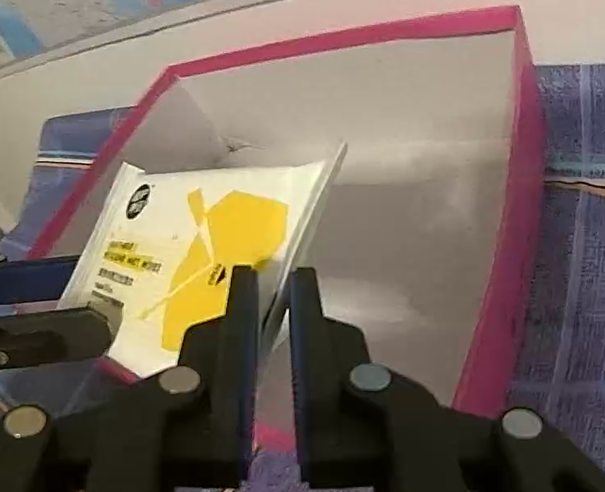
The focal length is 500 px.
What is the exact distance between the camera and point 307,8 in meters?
0.340

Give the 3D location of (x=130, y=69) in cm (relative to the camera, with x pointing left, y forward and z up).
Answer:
(19.2, 50.4, 19.3)

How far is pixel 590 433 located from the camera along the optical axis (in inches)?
7.90

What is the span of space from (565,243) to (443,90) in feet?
0.424

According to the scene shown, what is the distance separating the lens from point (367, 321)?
0.987 feet

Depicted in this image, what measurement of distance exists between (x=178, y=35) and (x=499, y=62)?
0.298 metres

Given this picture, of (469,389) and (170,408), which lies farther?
(469,389)

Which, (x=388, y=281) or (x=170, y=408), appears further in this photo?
(x=388, y=281)

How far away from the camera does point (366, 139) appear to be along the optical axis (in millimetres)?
379

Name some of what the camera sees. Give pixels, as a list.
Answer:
- box (526, 168)

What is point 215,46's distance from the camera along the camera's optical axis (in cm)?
41.7

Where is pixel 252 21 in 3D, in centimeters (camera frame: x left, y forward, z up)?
(4.0, 37.3, 18.2)

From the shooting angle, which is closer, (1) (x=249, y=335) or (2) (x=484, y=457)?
(2) (x=484, y=457)

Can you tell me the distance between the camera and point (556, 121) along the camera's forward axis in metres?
0.305

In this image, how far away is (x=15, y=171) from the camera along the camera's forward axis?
1.049m

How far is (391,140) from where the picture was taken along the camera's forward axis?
1.218ft

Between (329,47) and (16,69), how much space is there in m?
0.575

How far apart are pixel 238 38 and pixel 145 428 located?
388 mm
